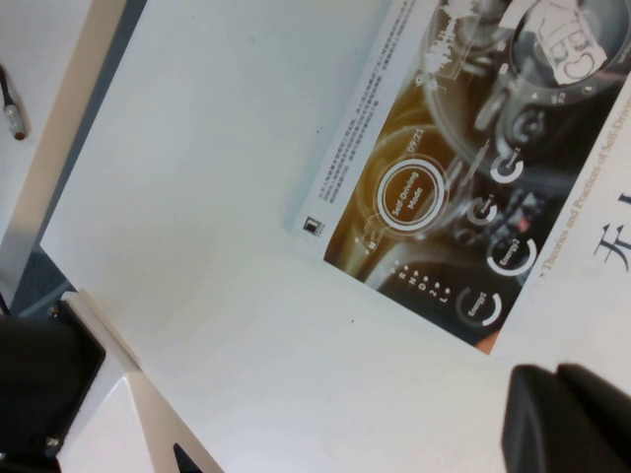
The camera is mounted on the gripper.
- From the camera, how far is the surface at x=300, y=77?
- 38.7 cm
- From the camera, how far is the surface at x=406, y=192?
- 31.2 cm
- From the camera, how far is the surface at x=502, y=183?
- 27.9 cm
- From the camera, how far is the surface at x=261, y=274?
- 38.0 cm
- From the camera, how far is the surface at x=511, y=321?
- 26.7 cm
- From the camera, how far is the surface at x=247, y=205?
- 39.9 cm
